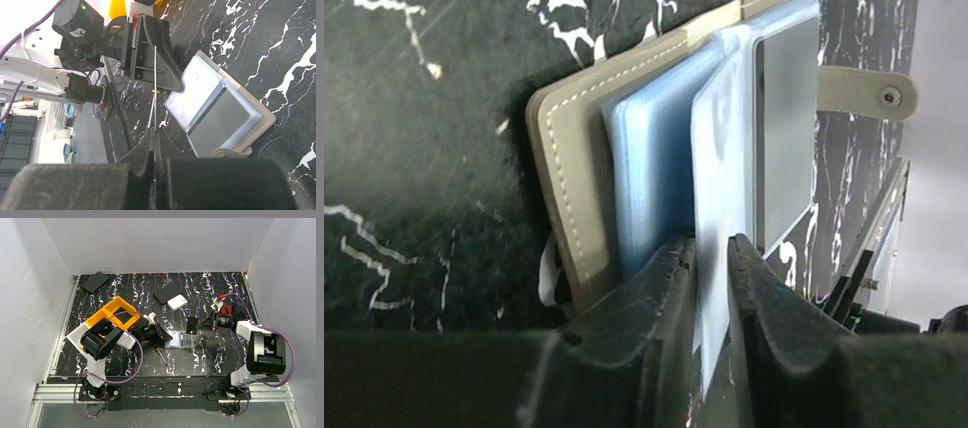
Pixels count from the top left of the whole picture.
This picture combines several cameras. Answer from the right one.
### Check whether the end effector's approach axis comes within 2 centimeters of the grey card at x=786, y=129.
No

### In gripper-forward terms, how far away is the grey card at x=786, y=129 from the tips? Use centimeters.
6

